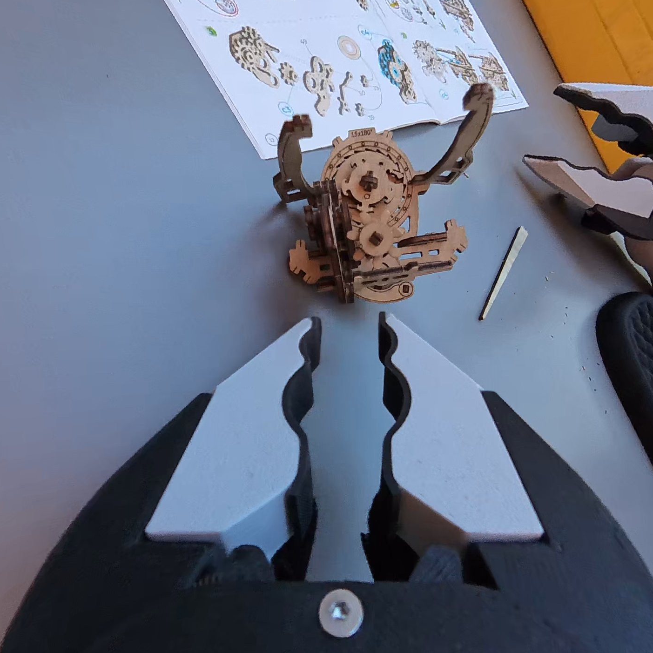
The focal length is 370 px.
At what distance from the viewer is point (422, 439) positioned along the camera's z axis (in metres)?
0.078

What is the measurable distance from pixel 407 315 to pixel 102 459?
0.141 metres

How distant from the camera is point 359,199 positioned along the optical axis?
154mm

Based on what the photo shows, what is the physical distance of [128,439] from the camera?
117 millimetres

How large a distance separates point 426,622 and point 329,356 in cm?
11.9

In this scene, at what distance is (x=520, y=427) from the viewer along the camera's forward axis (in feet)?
0.261

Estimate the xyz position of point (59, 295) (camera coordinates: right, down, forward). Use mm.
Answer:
(-81, -9, 123)

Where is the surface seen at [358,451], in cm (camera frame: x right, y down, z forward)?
(1.4, 5.3, 15.2)

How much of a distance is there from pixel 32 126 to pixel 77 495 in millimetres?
120

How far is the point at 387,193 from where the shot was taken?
157 millimetres

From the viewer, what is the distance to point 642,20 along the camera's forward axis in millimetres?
357

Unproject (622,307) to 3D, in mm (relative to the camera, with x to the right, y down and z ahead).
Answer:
(240, -14, 288)

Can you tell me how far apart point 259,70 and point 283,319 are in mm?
129

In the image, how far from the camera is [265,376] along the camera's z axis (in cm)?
10.1

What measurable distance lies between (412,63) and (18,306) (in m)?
0.277

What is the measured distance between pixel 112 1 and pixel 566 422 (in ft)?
1.035

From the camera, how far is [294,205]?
0.180 meters

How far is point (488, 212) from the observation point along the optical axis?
26.3 centimetres
